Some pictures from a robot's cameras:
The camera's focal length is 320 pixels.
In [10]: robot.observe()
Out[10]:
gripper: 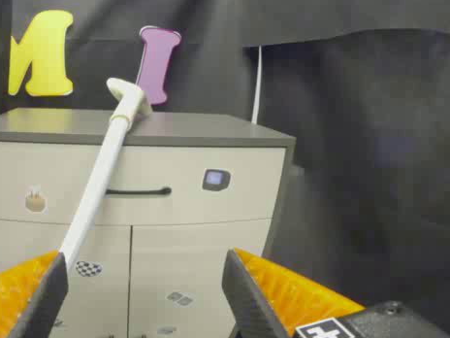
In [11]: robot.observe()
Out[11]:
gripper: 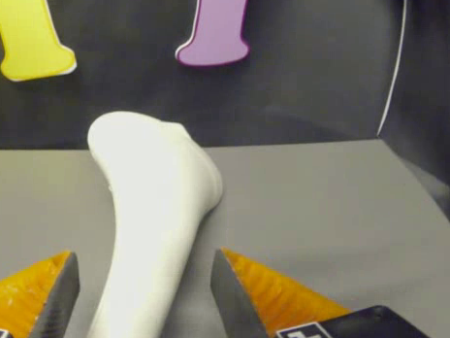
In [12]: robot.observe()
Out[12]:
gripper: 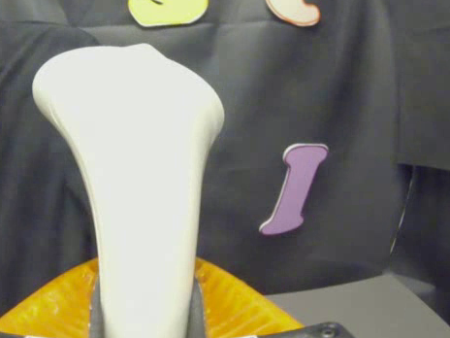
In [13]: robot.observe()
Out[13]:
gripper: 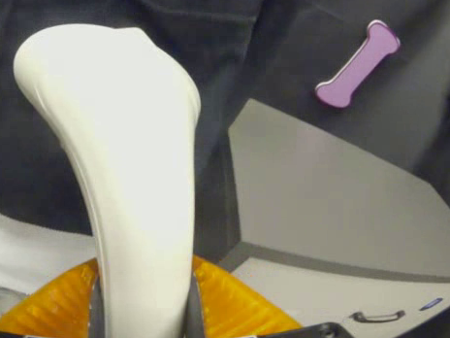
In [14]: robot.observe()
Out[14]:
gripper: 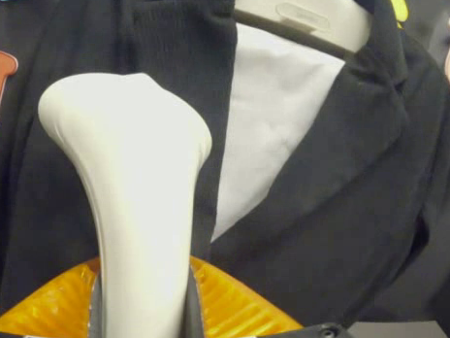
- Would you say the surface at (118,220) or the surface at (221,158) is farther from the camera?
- The surface at (221,158).
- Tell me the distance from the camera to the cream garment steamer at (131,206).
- 4.4 inches.
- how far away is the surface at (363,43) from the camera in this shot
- 9.5 inches.
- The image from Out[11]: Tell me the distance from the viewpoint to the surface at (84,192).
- 10.6 inches.
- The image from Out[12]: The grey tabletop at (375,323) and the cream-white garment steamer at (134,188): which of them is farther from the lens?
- The grey tabletop.
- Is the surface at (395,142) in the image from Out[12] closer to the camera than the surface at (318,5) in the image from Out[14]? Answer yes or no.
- No.
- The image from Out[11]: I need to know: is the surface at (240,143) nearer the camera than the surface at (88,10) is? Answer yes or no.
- No.
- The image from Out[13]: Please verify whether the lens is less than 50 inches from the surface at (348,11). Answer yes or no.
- Yes.
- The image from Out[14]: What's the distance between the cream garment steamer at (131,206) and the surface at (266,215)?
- 4.5 inches.
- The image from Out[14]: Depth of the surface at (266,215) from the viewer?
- 8.2 inches.
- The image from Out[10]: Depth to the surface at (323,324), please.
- 3.4 inches.
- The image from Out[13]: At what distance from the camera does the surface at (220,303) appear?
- 4.2 inches.
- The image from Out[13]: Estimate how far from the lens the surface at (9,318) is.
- 2.9 inches.
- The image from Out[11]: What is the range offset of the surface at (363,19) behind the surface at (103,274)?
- 12.7 inches.
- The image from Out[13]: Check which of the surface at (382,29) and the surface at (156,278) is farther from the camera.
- The surface at (382,29).
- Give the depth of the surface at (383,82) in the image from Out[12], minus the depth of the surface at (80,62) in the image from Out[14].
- 23.3 inches.
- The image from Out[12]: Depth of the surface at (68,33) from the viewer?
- 10.6 inches.
